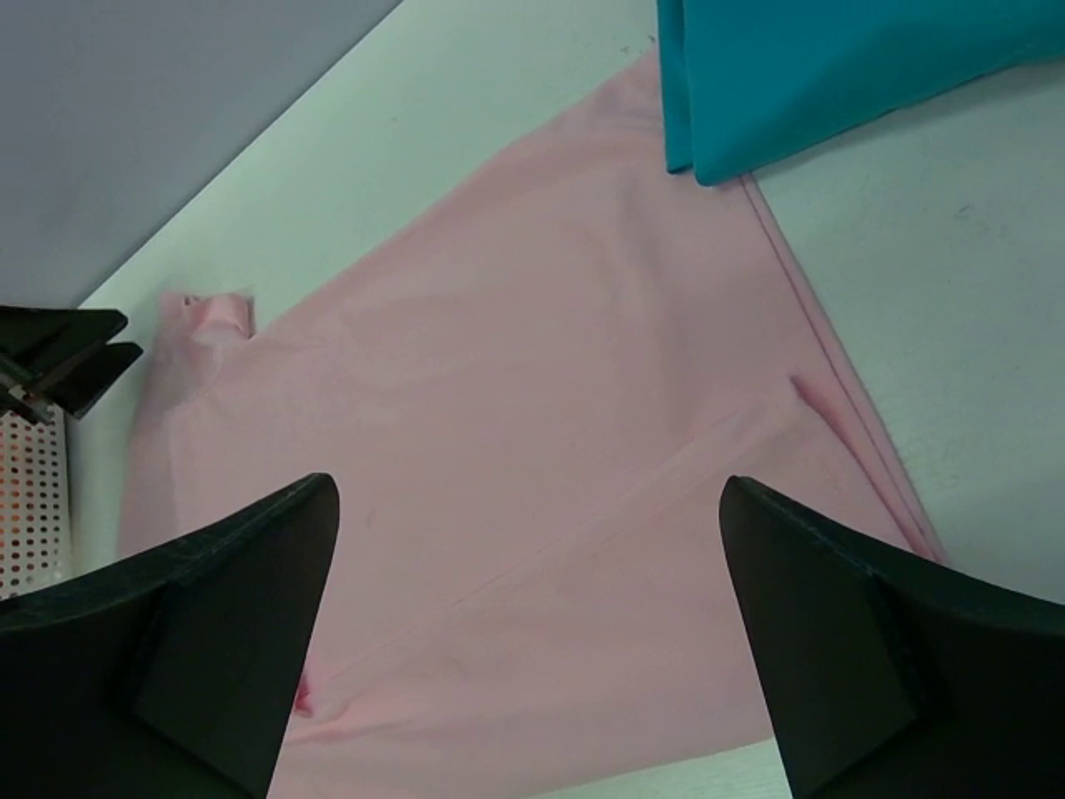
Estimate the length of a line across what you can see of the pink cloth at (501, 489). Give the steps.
True size ≈ 34.7 cm
Endpoints: (381, 248), (640, 767)
Size in the image = √((640 − 381)² + (767 − 248)²) = 580 px
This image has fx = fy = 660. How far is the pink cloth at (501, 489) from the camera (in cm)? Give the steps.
Depth = focal length × true size ÷ size in the image = 660 × 34.7 ÷ 580 = 39.5 cm
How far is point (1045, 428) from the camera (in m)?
0.241
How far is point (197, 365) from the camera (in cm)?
55.4
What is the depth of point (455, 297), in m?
0.410
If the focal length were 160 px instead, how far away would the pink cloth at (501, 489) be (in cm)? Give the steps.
Depth = focal length × true size ÷ size in the image = 160 × 34.7 ÷ 580 = 9.6 cm
